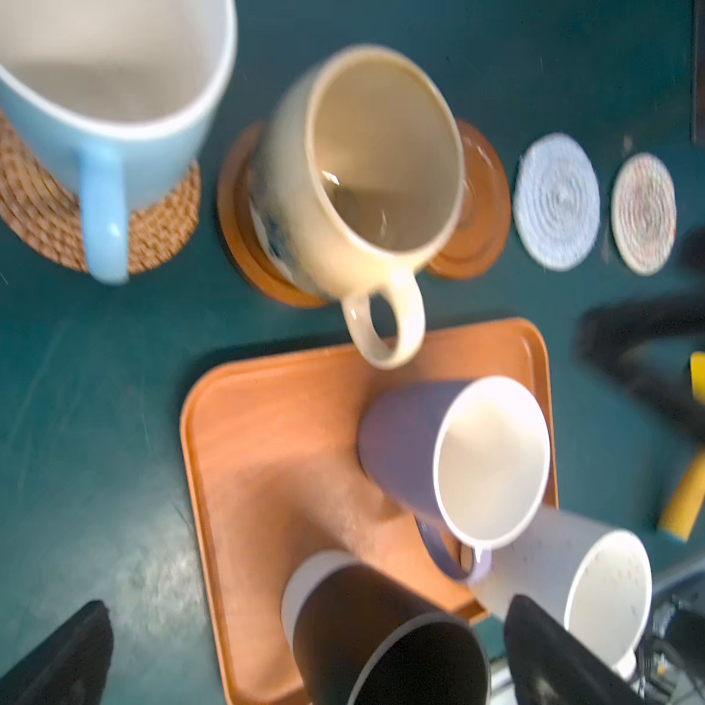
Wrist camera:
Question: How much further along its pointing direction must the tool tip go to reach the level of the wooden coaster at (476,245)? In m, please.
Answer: Around 0.252 m

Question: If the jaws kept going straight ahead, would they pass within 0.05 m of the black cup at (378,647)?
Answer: No

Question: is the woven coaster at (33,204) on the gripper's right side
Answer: No

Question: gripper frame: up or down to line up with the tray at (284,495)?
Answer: Down

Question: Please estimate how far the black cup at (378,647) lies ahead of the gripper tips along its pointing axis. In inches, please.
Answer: Around 1.6 in

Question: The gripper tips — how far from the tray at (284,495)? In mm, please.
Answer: Around 169 mm

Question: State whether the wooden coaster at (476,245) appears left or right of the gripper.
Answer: Right

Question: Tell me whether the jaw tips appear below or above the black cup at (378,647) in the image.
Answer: Above

